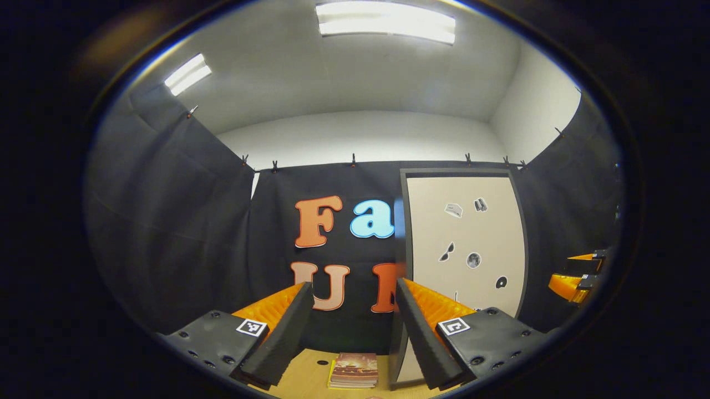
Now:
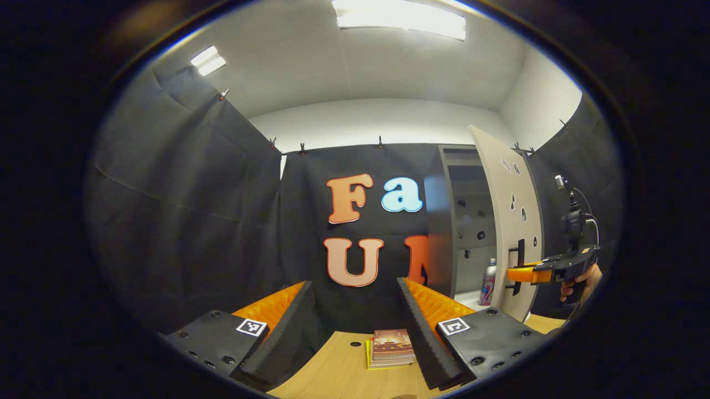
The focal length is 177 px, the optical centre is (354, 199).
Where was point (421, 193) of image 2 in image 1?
[392, 217]
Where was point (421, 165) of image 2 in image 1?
[396, 184]
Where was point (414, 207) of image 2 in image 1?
[385, 233]
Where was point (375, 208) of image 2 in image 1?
[343, 232]
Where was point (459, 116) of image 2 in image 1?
[448, 127]
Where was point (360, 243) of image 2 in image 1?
[326, 268]
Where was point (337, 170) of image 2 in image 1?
[307, 191]
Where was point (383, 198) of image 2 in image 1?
[352, 223]
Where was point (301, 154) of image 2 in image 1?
[273, 172]
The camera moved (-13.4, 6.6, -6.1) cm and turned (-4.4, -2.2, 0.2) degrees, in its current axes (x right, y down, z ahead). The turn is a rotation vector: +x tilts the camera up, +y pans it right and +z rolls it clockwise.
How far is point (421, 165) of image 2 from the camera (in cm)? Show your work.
Same point in image 1: (396, 184)
Lens distortion: too large to triangulate
Estimated depth ≈ 100.1 cm
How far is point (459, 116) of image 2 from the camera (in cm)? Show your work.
Same point in image 1: (448, 127)
Lens distortion: too large to triangulate
Estimated depth ≈ 200.4 cm
